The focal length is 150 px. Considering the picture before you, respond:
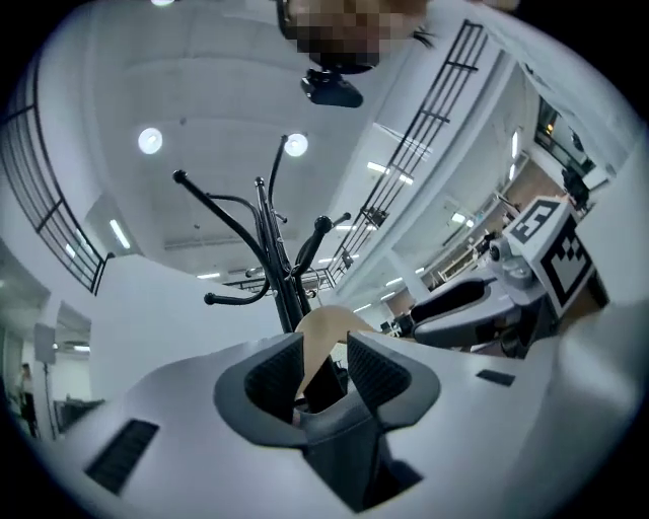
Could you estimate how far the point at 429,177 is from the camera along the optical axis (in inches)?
88.16

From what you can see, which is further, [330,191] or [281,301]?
[330,191]

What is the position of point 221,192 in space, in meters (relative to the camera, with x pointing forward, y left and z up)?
(3.778, 3.037, 1.973)

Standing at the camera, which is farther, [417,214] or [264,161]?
[264,161]

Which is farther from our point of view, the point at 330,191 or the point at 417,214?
the point at 330,191

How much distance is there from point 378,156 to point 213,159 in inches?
186.97

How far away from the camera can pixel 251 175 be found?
12.521 feet

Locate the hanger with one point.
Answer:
(322, 329)

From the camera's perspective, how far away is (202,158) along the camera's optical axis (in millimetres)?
2848

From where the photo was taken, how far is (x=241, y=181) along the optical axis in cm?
382.1

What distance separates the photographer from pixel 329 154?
3.858 metres

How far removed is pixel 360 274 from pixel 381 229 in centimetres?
152.8

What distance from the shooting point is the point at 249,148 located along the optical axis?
3.236 metres

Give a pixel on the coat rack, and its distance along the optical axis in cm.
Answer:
(266, 244), 30.2 cm

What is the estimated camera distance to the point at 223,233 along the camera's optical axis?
4543 millimetres

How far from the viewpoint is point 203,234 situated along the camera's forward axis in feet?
13.634

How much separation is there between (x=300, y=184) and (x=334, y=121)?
2.042 metres

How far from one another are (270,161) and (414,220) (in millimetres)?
3927

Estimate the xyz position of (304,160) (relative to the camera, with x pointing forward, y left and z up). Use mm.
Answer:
(3843, 574, 2772)
